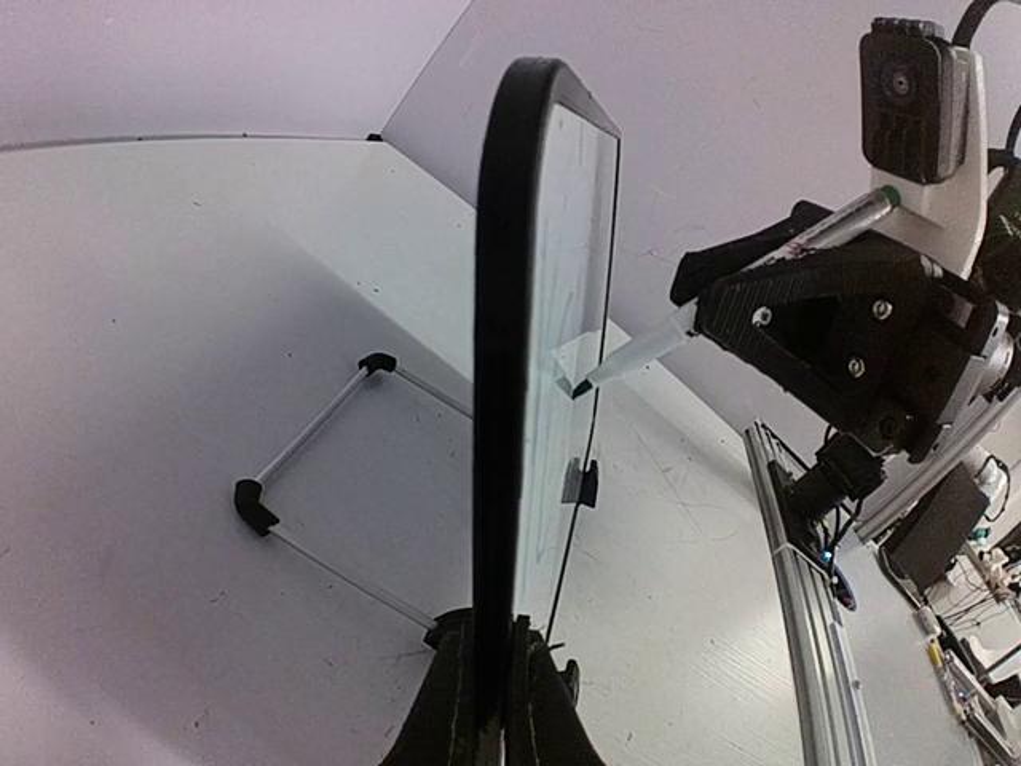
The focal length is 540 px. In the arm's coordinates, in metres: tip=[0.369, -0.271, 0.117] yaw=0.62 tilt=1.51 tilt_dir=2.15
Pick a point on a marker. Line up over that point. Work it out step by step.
Marker: at (873, 206)
Where the gripper would land: below the picture
Offset right in the picture ≈ 0.067 m
Offset up in the picture ≈ 0.099 m
Picture right, in the arm's axes = (cos(yaw), sin(yaw)) = (cos(0.62), sin(0.62)) = (0.814, 0.581)
Picture up, in the arm's axes = (-sin(yaw), cos(yaw)) = (-0.581, 0.814)
Move = offset right * picture right + offset up * picture up = 0.067 * (0.814, 0.581) + 0.099 * (-0.581, 0.814) = (-0.003, 0.120) m
Goal = tip + move = (0.369, -0.271) + (-0.003, 0.120) = (0.366, -0.151) m
Length of the move = sqrt((-0.003)^2 + 0.120^2) = 0.120 m
Lined up before moving (within 0.02 m)? 0.120 >= 0.02, so no
